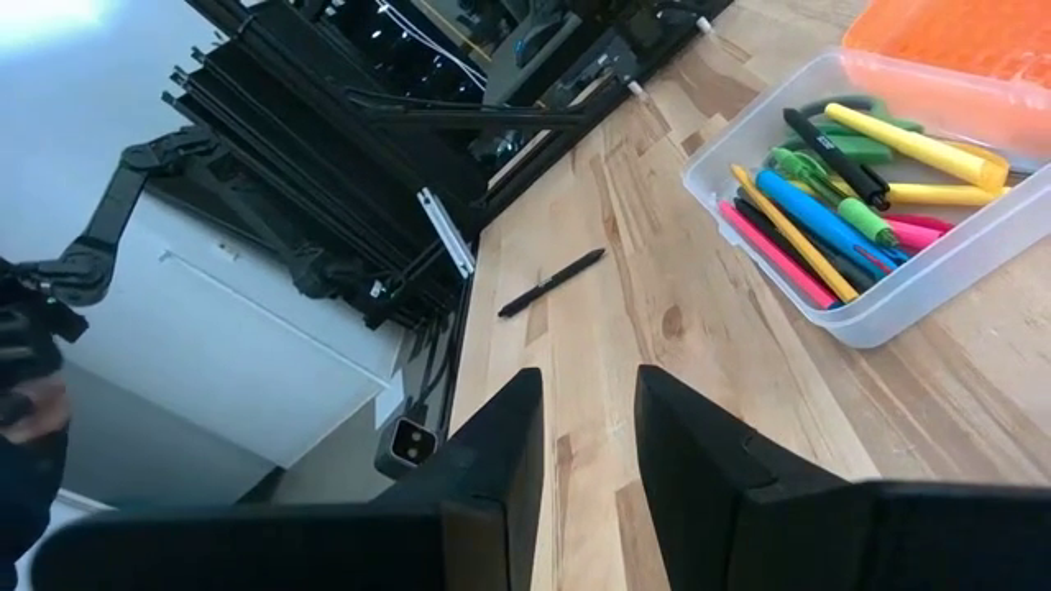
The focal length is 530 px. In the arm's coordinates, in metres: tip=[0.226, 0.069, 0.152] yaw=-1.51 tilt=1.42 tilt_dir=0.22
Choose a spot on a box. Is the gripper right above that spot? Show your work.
Box: at (1002, 229)
Spot straight below the gripper: below the picture
Gap right in the picture ≈ 0.109 m
Gap up in the picture ≈ 0.113 m
Picture right, in the arm's axes = (cos(yaw), sin(yaw)) = (cos(-1.51), sin(-1.51)) = (0.061, -0.998)
Picture up, in the arm's axes = (-sin(yaw), cos(yaw)) = (0.998, 0.061)
Move = gap right × picture right + gap up × picture up = 0.109 × (0.061, -0.998) + 0.113 × (0.998, 0.061) = (0.119, -0.102) m
Target = tip + move = (0.226, 0.069) + (0.119, -0.102) = (0.345, -0.033) m
Distance to move = √(0.119² + (-0.102)²) = 0.157 m
Lined up (within 0.02 m)? 0.157 ≥ 0.02, so no
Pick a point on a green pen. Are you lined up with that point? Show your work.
Green pen: at (797, 164)
Spot straight below the gripper: below the picture
Gap right in the picture ≈ 0.078 m
Gap up in the picture ≈ 0.243 m
Picture right, in the arm's axes = (cos(yaw), sin(yaw)) = (cos(-1.51), sin(-1.51)) = (0.061, -0.998)
Picture up, in the arm's axes = (-sin(yaw), cos(yaw)) = (0.998, 0.061)
Move = gap right × picture right + gap up × picture up = 0.078 × (0.061, -0.998) + 0.243 × (0.998, 0.061) = (0.247, -0.063) m
Target = tip + move = (0.226, 0.069) + (0.247, -0.063) = (0.473, 0.006) m
Distance to move = √(0.247² + (-0.063)²) = 0.255 m
Lined up (within 0.02 m)? 0.255 ≥ 0.02, so no
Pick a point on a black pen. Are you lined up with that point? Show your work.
Black pen: at (588, 260)
Spot straight below the gripper: below the picture
Gap right in the picture ≈ -0.097 m
Gap up in the picture ≈ 0.359 m
Picture right, in the arm's axes = (cos(yaw), sin(yaw)) = (cos(-1.51), sin(-1.51)) = (0.061, -0.998)
Picture up, in the arm's axes = (-sin(yaw), cos(yaw)) = (0.998, 0.061)
Move = gap right × picture right + gap up × picture up = -0.097 × (0.061, -0.998) + 0.359 × (0.998, 0.061) = (0.352, 0.119) m
Target = tip + move = (0.226, 0.069) + (0.352, 0.119) = (0.578, 0.188) m
Distance to move = √(0.352² + 0.119²) = 0.372 m
Lined up (within 0.02 m)? 0.372 ≥ 0.02, so no
